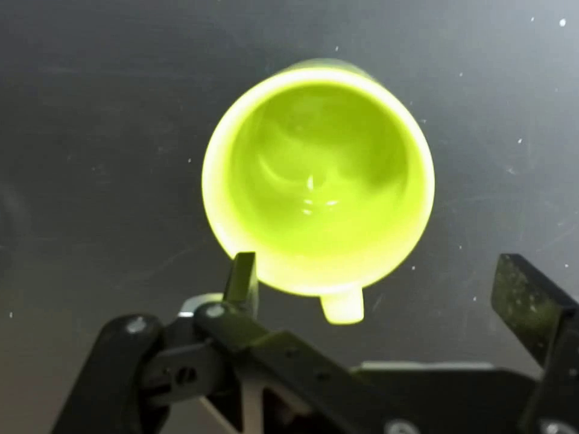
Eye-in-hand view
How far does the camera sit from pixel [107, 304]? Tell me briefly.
Roughly 12.2 in.
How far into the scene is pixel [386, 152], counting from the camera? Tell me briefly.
Maybe 9.3 in.
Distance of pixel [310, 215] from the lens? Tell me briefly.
Around 9.7 in.
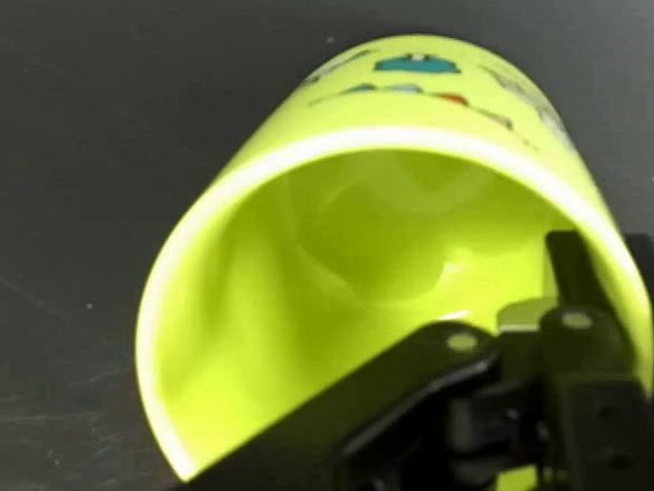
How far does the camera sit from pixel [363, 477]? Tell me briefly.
Roughly 3.9 in.
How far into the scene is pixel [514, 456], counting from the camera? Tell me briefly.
Maybe 4.9 in.
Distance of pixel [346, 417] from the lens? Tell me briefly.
Around 4.1 in.
